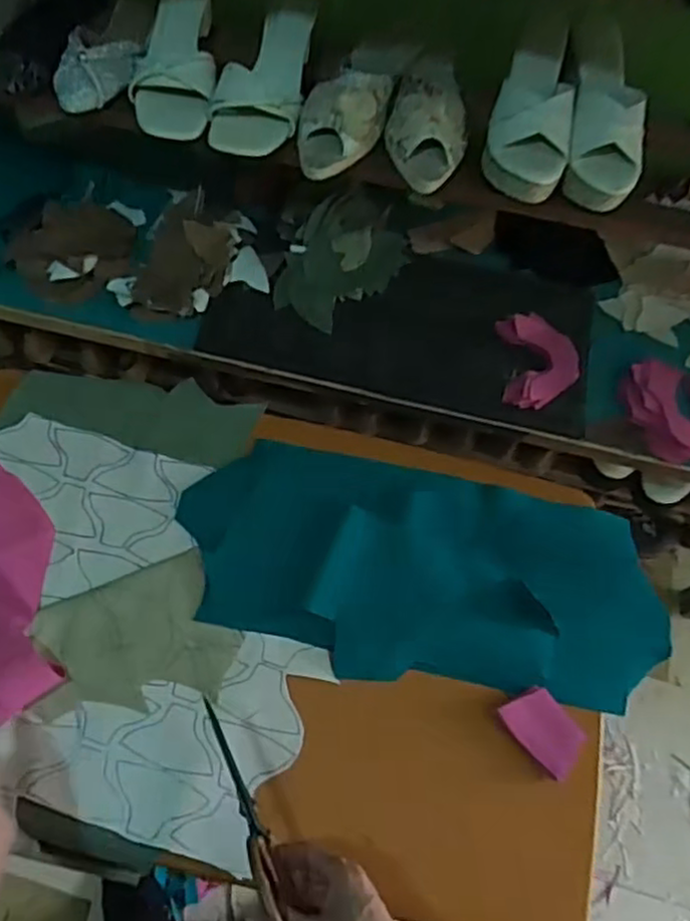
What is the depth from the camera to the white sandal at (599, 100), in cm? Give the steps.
Edges: (610, 16), (597, 213)
Actual span parallel to the image plane: about 21.7 cm
Span in the image = sqrt((610 - 597)^2 + (213 - 16)^2) = 197 px
Focal length: about 710 px
Depth = focal length * actual span / span in the image = 710 * 21.7 / 197 = 78.2 cm
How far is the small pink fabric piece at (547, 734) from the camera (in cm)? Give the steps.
Edges: (502, 704), (570, 772)
Actual span parallel to the image plane: about 9.4 cm
Span in the image = sqrt((570 - 502)^2 + (772 - 704)^2) = 96 px
Depth = focal length * actual span / span in the image = 710 * 9.4 / 96 = 69.5 cm
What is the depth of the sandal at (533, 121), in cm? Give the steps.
Edges: (554, 13), (515, 200)
Actual span parallel to the image plane: about 20.9 cm
Span in the image = sqrt((554 - 515)^2 + (200 - 13)^2) = 191 px
Depth = focal length * actual span / span in the image = 710 * 20.9 / 191 = 77.7 cm
